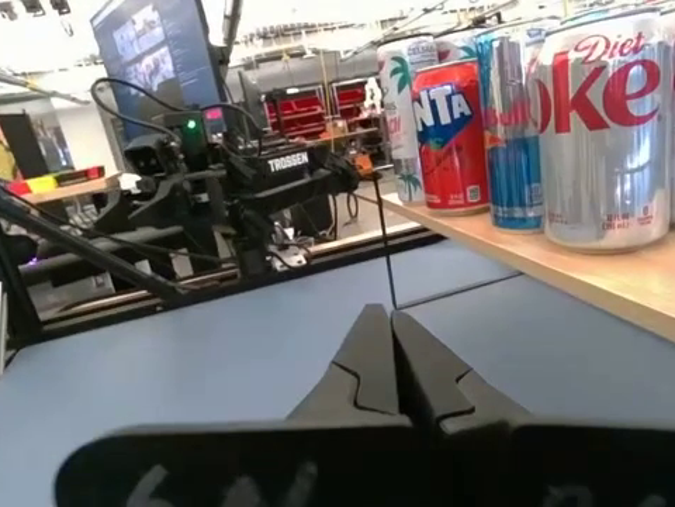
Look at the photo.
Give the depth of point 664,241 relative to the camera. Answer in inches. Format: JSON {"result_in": 10.0}
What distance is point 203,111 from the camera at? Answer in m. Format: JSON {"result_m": 0.648}
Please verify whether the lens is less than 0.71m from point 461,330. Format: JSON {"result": true}
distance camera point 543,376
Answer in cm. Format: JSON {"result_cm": 40.9}
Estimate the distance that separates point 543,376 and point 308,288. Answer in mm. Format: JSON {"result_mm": 457}
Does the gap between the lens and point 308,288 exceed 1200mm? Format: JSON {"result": false}
